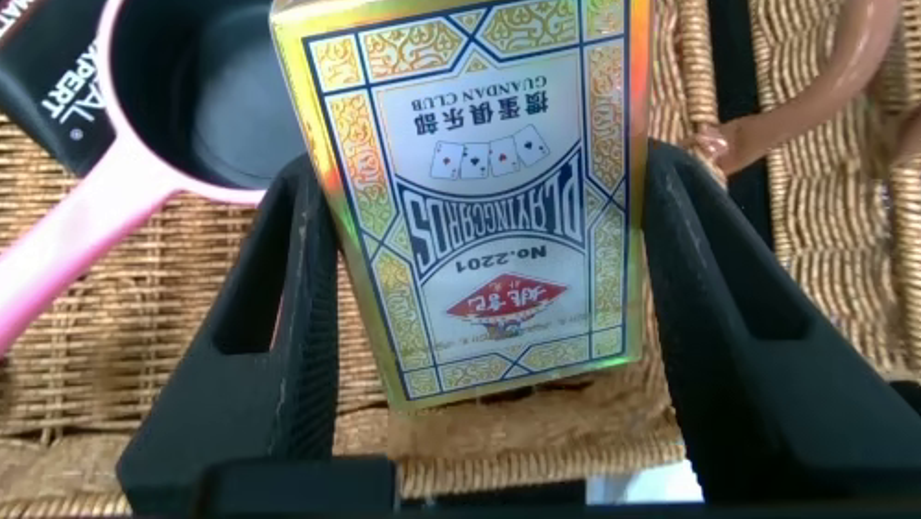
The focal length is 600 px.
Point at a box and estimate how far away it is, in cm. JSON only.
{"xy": [466, 58], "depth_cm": 9.4}
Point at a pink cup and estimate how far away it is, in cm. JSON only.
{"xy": [191, 76], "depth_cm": 21.0}
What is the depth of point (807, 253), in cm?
25.1
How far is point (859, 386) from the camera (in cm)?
6.8
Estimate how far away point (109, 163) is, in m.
0.17
